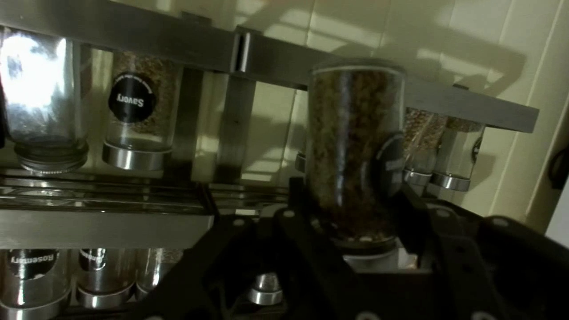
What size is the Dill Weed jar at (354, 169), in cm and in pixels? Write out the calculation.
Actual span ≈ 8.0 cm
Edges: (353, 247), (356, 59)
Apparent span = √((356 − 353)² + (247 − 59)²) = 188 px
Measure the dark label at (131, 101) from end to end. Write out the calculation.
Actual span ≈ 3.2 cm
Edges: (126, 122), (139, 73)
Apparent span = √((139 − 126)² + (122 − 73)²) = 51 px
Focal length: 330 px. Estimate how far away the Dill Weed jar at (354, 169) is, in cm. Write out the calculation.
Depth = focal length × actual span / apparent span = 330 × 8.0 / 188 = 14.0 cm
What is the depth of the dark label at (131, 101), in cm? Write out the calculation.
Depth = focal length × actual span / apparent span = 330 × 3.2 / 51 = 20.7 cm
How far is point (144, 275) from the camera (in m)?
0.275
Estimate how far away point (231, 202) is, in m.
0.290
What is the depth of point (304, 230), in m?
0.108
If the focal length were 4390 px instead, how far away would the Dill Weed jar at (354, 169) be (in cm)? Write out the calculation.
Depth = focal length × actual span / apparent span = 4390 × 8.0 / 188 = 186.8 cm
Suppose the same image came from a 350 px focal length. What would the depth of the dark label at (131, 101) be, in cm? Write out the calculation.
Depth = focal length × actual span / apparent span = 350 × 3.2 / 51 = 22.0 cm
